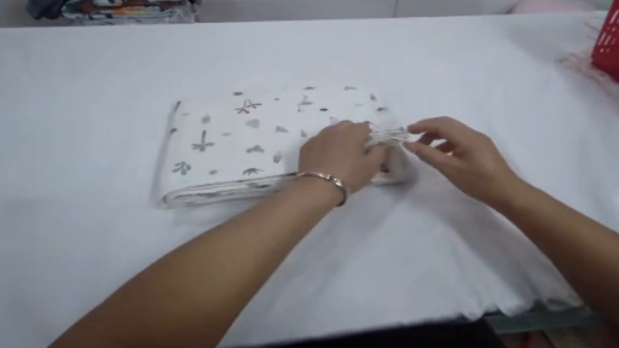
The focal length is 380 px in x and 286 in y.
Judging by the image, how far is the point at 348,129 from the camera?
1.401 ft

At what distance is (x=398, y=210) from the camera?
0.476m

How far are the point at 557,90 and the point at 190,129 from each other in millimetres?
639

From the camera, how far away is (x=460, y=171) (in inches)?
15.11

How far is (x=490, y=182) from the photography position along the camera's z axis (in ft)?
1.223

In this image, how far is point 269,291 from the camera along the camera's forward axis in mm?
410

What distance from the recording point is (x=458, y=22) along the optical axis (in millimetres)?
875

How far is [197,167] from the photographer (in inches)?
18.39

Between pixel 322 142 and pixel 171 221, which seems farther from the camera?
pixel 171 221

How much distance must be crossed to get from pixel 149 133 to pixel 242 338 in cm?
32.9

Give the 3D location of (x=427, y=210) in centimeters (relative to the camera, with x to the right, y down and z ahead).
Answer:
(14.1, 5.4, 47.5)

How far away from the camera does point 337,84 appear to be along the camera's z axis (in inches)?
23.17

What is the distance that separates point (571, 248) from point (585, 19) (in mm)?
964

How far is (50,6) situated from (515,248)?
46.81 inches

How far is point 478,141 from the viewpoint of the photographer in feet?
1.259

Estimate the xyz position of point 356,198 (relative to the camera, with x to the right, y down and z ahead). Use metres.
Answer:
(0.058, 0.036, 0.488)

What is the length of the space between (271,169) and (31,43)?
75.8 centimetres

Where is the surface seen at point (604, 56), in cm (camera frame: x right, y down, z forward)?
(58.1, -29.6, 66.8)

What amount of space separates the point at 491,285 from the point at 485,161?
157mm
